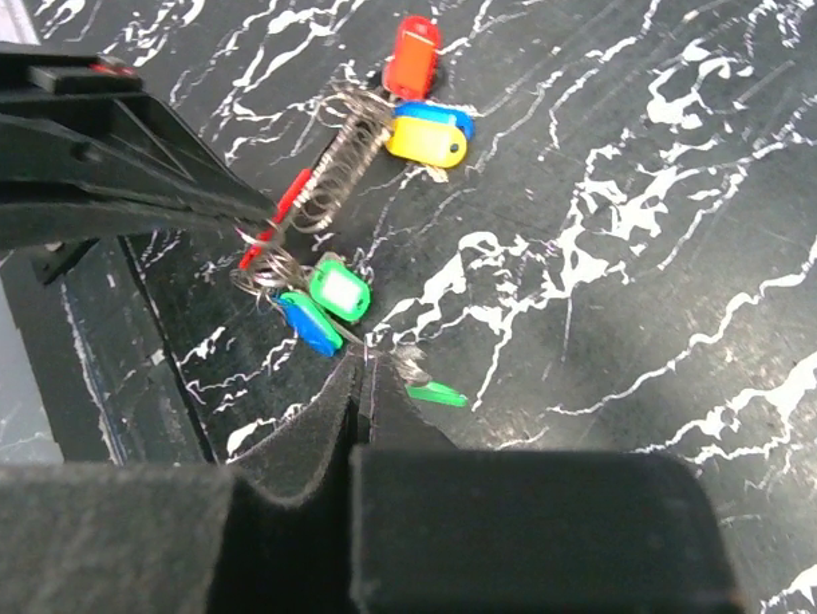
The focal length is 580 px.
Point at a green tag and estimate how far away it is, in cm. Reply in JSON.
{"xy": [338, 288], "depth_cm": 30.0}
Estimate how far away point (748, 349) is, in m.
0.243
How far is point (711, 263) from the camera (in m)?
0.254
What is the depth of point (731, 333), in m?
0.247
